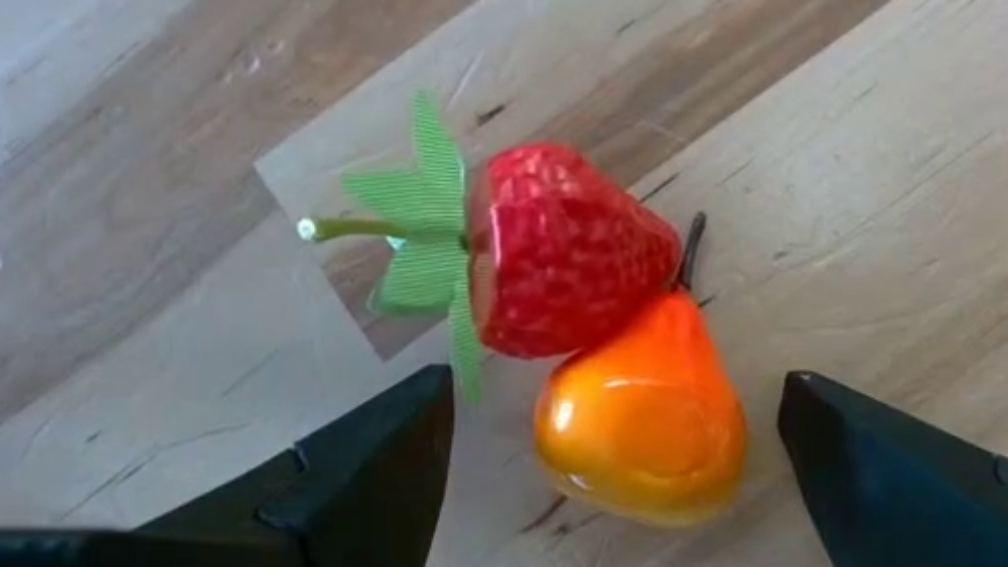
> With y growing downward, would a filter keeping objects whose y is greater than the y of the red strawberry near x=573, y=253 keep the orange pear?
Yes
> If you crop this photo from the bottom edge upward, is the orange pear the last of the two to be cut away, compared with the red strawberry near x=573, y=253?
No
